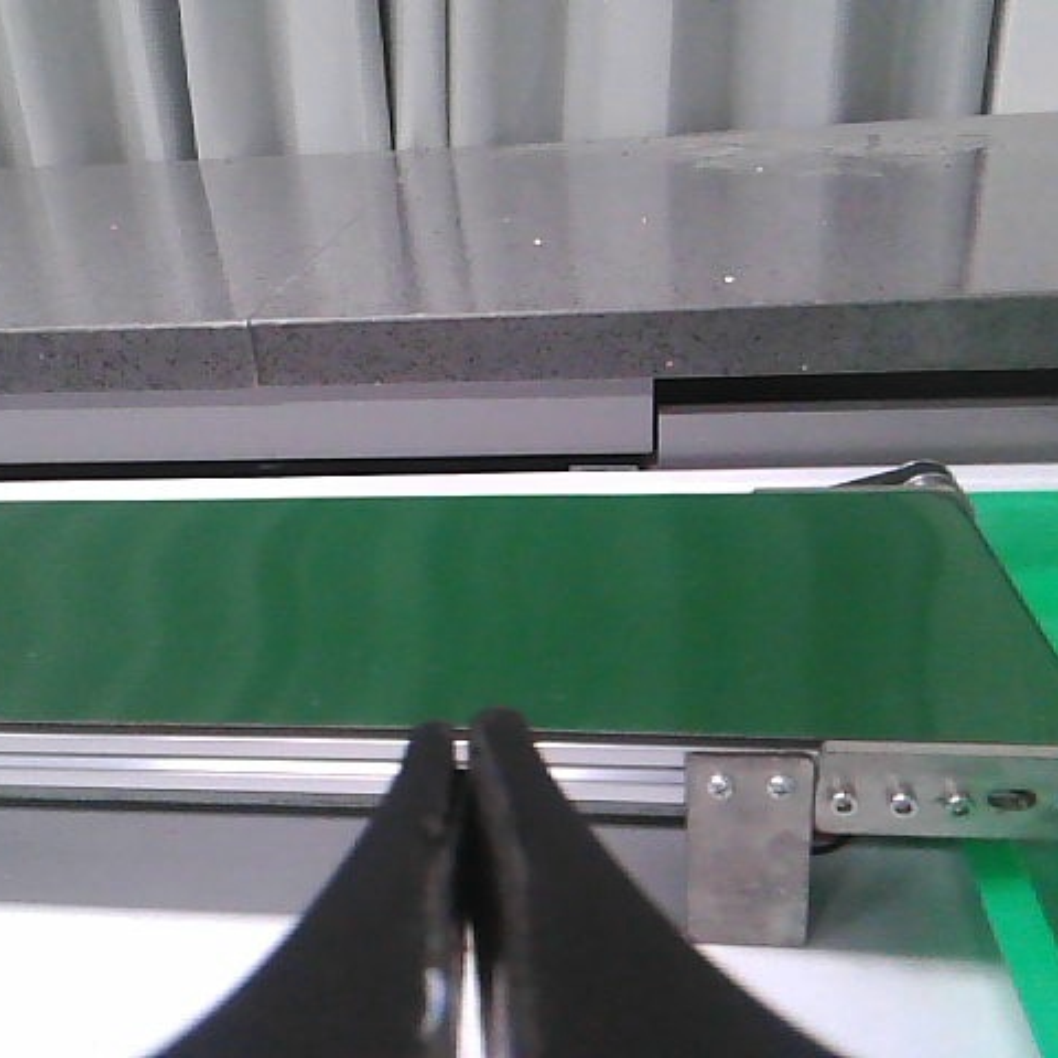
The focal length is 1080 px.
Teleop here, how wide is the metal bracket so I can set the jaws?
0.032 meters.
